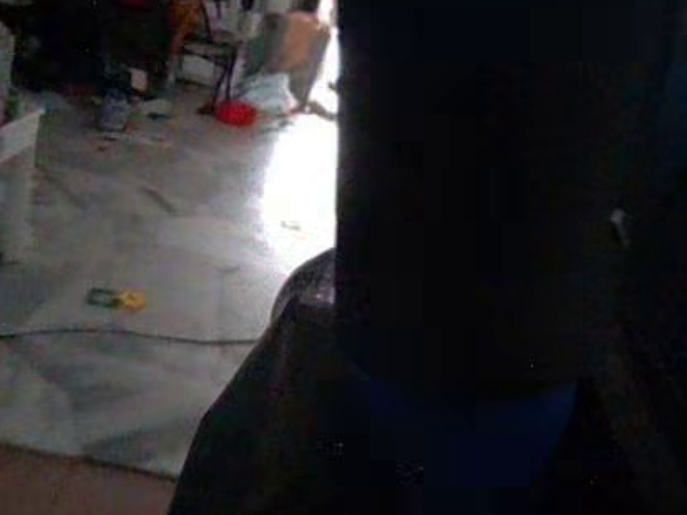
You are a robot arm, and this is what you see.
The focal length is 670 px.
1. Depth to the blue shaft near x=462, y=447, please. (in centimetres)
6.2 centimetres
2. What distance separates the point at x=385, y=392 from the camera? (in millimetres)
61 millimetres
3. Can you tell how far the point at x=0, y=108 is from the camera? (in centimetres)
139.5 centimetres
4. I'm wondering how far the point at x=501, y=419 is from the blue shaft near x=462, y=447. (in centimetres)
0.5 centimetres
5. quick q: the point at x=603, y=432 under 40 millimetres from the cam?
nope
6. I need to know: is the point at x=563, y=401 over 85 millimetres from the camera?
nope
